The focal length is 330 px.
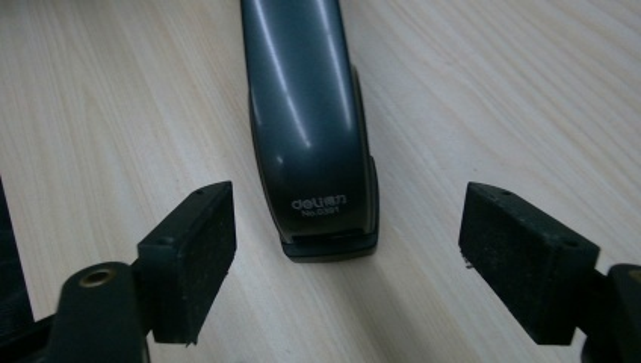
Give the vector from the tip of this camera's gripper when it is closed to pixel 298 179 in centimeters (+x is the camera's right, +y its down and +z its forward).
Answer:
(-1.7, -0.7, 1.1)

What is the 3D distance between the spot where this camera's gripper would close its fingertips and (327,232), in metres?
0.035

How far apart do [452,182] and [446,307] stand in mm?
62

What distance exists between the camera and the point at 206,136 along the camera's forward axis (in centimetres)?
19.6

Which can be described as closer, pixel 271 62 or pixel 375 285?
pixel 271 62

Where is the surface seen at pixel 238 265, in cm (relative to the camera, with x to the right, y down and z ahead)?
(-4.3, 4.4, 17.1)

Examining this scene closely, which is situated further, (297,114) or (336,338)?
(336,338)

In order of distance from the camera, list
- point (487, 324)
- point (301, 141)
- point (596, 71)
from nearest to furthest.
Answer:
point (301, 141)
point (487, 324)
point (596, 71)

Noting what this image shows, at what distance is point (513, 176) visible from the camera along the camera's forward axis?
6.61 inches

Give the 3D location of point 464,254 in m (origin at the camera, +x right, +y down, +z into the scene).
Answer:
(0.043, 0.022, 0.098)

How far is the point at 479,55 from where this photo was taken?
0.191 m

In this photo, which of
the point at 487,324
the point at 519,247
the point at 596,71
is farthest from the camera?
the point at 596,71

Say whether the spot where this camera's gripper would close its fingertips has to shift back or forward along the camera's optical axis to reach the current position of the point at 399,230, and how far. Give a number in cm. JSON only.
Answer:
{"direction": "forward", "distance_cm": 5.4}

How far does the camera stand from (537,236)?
7.0cm

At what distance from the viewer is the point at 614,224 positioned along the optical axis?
0.156 metres

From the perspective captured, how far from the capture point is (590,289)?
65 mm

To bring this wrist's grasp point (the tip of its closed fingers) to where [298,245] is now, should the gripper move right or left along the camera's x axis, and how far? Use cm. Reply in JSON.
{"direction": "left", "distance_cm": 1.9}

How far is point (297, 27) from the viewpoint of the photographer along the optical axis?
127 millimetres

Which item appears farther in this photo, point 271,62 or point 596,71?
point 596,71

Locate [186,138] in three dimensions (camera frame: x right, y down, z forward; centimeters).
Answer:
(-8.0, -2.6, 19.7)

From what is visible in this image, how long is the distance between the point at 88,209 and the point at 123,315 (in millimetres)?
171

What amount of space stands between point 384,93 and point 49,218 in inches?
8.29

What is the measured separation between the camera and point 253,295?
0.545 feet

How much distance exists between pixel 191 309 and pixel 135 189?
14.8 cm

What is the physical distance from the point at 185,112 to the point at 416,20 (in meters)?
0.154

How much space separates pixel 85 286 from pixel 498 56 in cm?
21.5

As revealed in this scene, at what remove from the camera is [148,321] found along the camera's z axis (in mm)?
67
